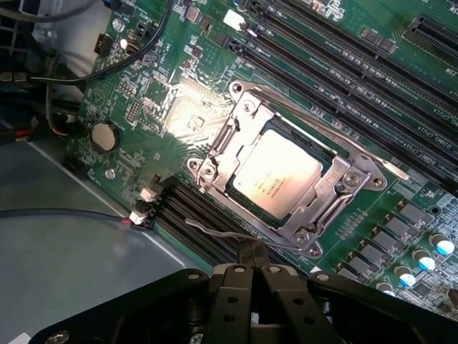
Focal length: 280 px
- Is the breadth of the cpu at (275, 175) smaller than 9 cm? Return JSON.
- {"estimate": true}
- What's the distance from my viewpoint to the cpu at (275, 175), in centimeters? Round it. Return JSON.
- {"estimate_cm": 16}
